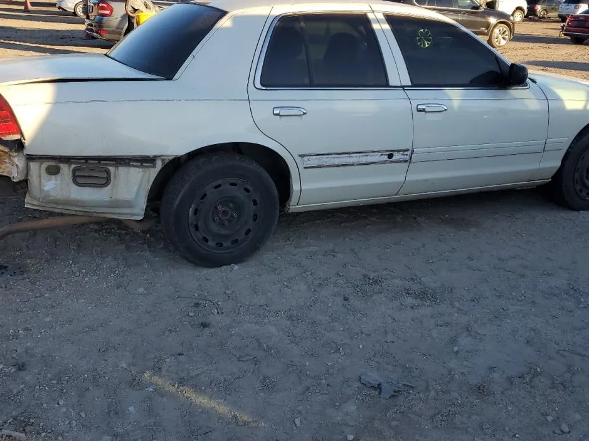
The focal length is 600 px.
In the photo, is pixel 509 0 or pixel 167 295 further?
pixel 509 0

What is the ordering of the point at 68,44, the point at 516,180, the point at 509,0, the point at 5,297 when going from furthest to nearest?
1. the point at 509,0
2. the point at 68,44
3. the point at 516,180
4. the point at 5,297

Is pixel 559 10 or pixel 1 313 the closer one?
pixel 1 313

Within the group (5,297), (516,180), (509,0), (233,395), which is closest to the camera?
(233,395)

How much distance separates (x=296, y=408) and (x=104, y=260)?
1.87 metres

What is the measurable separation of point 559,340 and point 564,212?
220 cm

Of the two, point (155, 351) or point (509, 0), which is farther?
point (509, 0)

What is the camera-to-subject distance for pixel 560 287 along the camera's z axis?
4022 millimetres

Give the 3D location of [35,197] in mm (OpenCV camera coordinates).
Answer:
(-1517, -134, 3468)

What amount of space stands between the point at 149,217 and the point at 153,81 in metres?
0.93

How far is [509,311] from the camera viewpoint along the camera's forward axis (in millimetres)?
3721

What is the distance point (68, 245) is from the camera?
4.18 metres

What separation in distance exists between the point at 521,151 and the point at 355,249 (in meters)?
1.59

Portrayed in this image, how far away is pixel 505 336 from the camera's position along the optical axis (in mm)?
3453

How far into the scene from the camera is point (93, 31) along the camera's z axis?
14.2 m

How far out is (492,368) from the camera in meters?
3.17

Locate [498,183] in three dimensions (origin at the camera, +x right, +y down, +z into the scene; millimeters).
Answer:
(1643, -304, 4879)

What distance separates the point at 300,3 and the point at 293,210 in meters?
1.42

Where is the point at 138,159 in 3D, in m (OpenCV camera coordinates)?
(-0.92, -0.36, 3.52)

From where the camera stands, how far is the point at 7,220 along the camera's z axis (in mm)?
4493

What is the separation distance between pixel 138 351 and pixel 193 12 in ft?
7.94

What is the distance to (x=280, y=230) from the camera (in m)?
4.68

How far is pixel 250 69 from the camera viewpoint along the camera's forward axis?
376 centimetres
